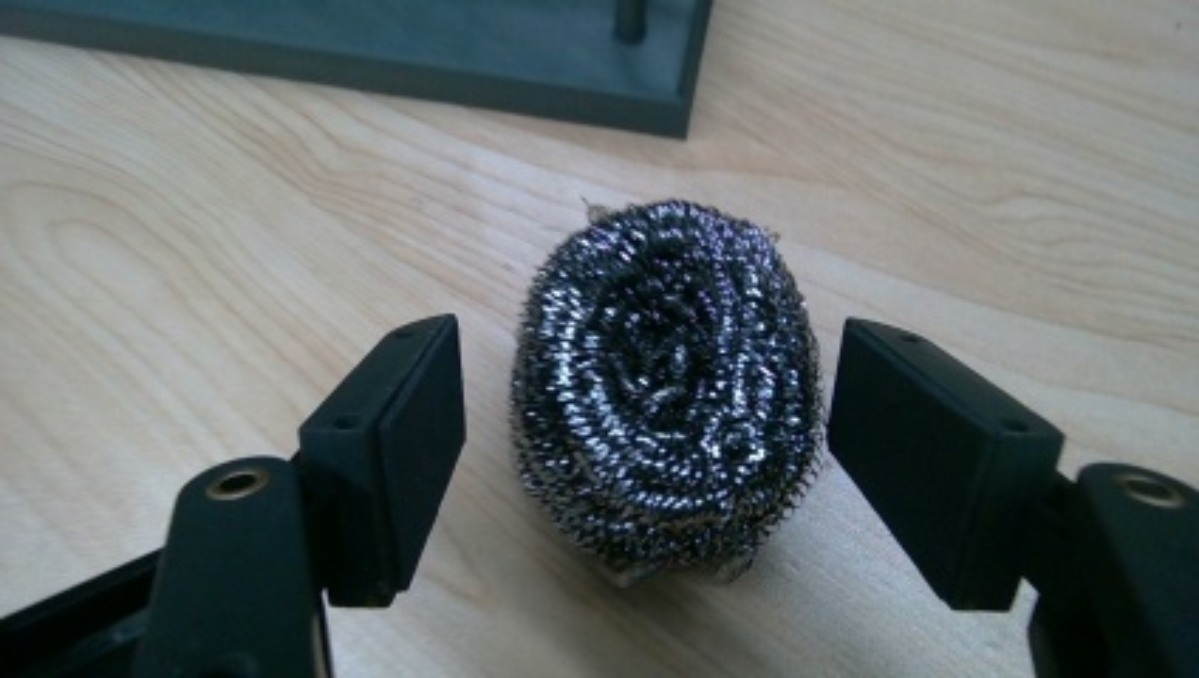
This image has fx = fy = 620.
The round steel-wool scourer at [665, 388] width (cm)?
4.9 cm.
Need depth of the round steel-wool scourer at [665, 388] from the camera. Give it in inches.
3.8 in.
